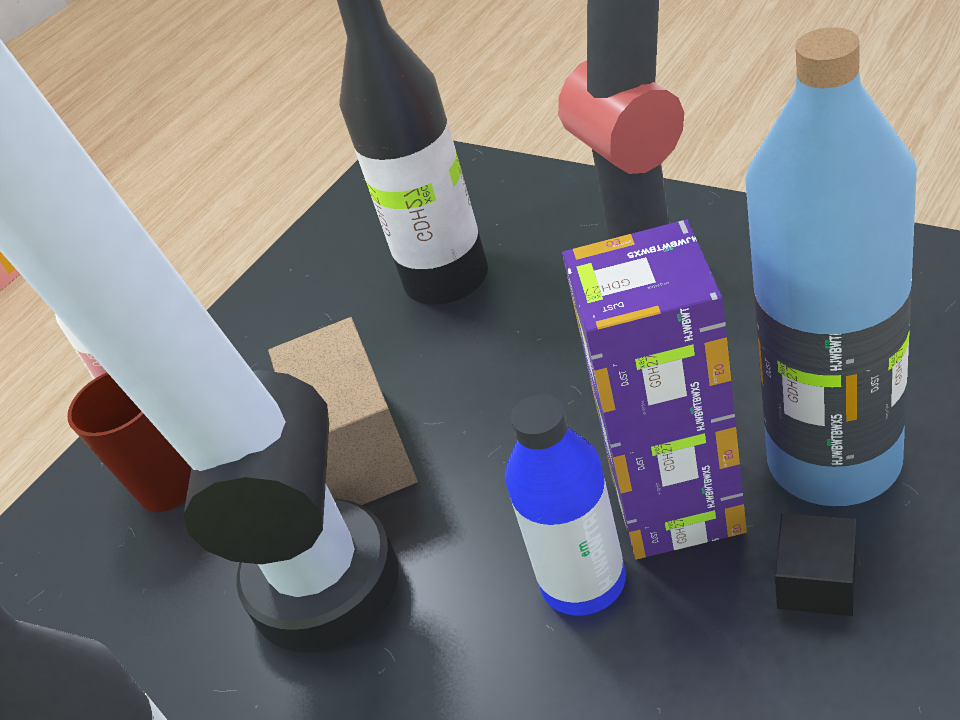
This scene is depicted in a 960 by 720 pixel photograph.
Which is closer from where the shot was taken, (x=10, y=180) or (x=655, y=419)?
(x=10, y=180)

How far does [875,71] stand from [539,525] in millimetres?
1792

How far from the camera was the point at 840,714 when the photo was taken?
648mm

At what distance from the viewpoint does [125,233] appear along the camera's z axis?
1.872ft

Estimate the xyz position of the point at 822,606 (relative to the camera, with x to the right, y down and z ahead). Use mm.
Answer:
(204, 147, 689)

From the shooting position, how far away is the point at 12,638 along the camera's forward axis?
499mm

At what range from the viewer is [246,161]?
8.063 ft

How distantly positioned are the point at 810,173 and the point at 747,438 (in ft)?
0.87

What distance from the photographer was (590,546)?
0.69 meters

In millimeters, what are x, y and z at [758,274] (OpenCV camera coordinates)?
(157, -48, 653)

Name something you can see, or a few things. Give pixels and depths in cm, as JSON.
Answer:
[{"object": "box", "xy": [661, 385], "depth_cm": 64.6}]

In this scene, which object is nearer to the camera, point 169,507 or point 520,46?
point 169,507

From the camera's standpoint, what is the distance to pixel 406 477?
83.4 centimetres

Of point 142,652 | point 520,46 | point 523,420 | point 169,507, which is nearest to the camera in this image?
point 523,420

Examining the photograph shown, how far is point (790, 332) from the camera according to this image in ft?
2.15

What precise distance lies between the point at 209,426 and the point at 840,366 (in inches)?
14.04

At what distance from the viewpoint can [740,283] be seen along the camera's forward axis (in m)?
0.92

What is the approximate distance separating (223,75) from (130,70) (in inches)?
11.65
